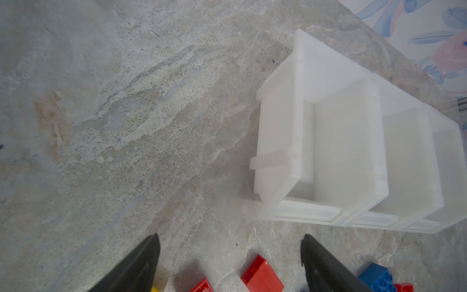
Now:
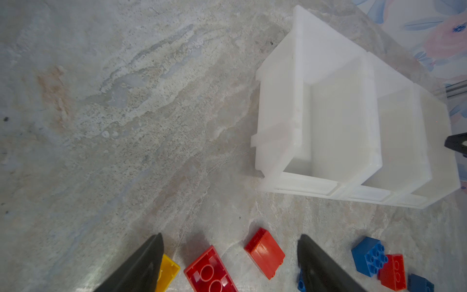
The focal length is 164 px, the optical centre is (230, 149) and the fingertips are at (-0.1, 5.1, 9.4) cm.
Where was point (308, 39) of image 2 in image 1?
[309, 61]
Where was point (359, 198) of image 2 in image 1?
[364, 224]
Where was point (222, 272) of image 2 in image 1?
out of view
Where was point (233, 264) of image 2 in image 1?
out of view
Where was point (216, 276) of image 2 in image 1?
out of view
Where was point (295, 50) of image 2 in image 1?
[295, 76]
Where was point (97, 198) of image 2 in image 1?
[88, 226]
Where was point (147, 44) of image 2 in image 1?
[145, 67]
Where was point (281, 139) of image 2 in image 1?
[280, 166]
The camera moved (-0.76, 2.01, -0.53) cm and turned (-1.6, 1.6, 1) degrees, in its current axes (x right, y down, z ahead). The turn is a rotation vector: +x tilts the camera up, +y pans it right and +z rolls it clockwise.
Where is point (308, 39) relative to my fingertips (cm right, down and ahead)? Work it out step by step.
Match in image 1: (309, 61)
Lens distortion: small, but non-square pixels can throw off triangulation
Depth by eye: about 19.4 cm
Right of the camera: about 9.2 cm
Down from the camera: about -12.2 cm
From the fingertips = (right, down, depth) - fingertips = (9.2, -12.2, 19.4) - (-0.1, 5.1, 9.4) = (9.3, -17.3, 10.0) cm
Between the fingers? no
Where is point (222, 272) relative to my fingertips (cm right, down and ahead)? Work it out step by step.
Match in image 1: out of view, so can't triangulate
Depth by eye: about 15.9 cm
Right of the camera: about -0.8 cm
Down from the camera: about 11.2 cm
From the fingertips = (right, down, depth) - fingertips = (-0.8, 11.2, 15.9) - (-0.1, 5.1, 9.4) = (-0.7, 6.1, 6.5) cm
Between the fingers? no
